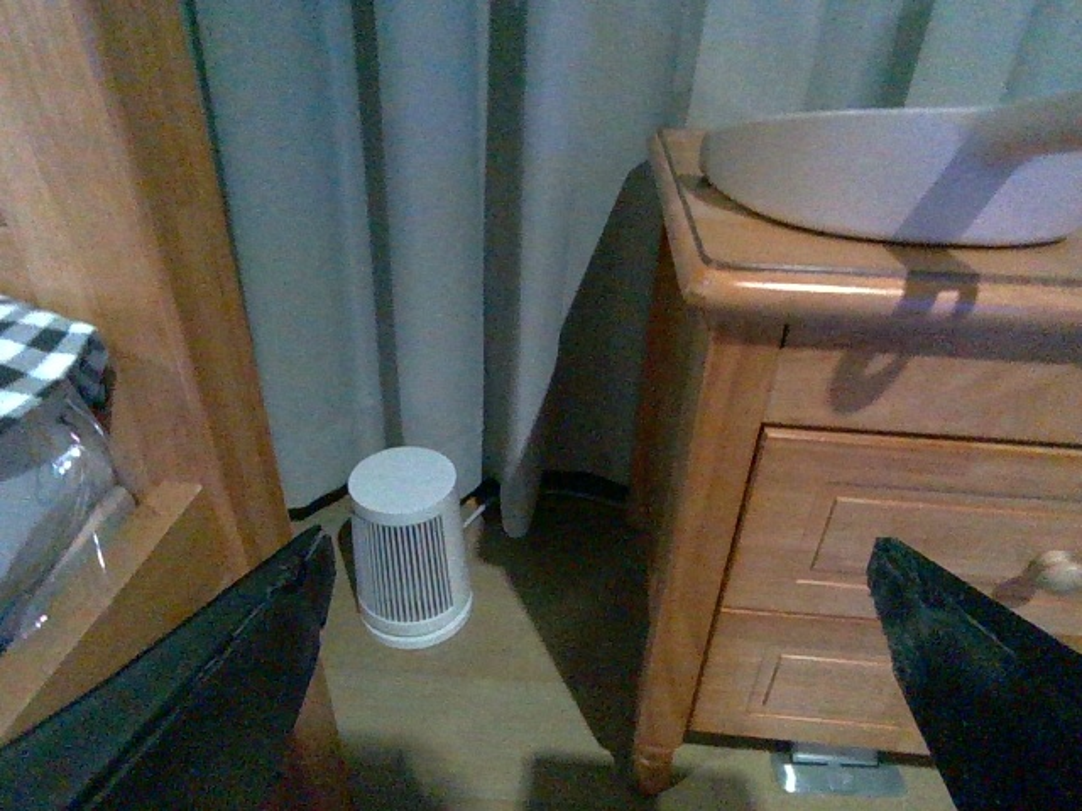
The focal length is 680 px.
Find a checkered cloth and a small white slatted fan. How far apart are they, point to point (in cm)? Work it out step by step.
Checkered cloth: pixel (43, 347), depth ≈ 27.3 cm
Small white slatted fan: pixel (409, 544), depth ≈ 69.8 cm
Difference across the image ≈ 17.6 cm
Depth difference = 69.8 - 27.3 = 42.5 cm
Total distance = √(difference across the image² + depth difference²) = √(17.6² + 42.5²) = 46.0 cm
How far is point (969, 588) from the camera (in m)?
0.088
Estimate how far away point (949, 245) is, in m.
0.360
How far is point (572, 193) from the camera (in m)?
0.696
